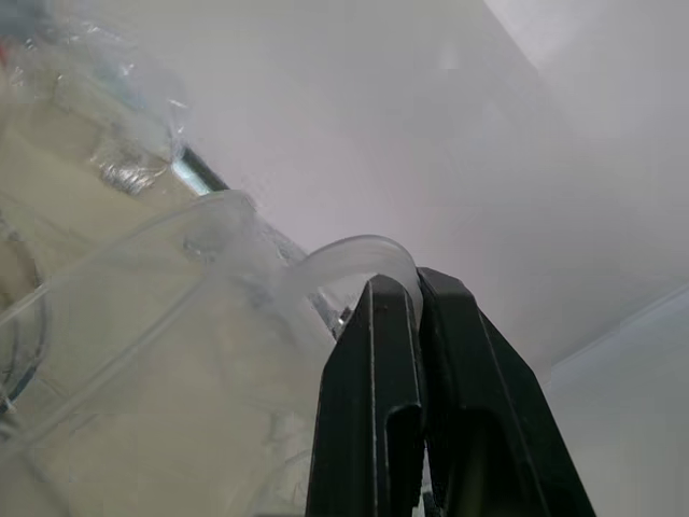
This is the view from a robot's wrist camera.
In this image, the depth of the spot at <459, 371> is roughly 6.3 centimeters.
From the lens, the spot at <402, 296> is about 7.8 centimeters away.
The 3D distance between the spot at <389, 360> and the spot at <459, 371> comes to 1.0 centimeters.
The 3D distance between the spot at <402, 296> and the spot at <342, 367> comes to 1.8 centimeters.
